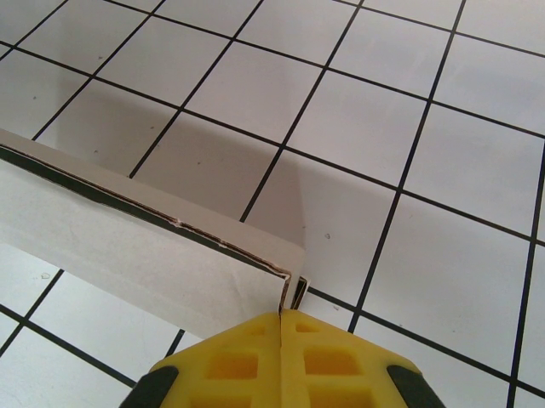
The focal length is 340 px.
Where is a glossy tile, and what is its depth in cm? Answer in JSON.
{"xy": [387, 50], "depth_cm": 32.8}
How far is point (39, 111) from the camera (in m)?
0.302
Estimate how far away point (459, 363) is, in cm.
20.8
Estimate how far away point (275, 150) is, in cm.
27.9
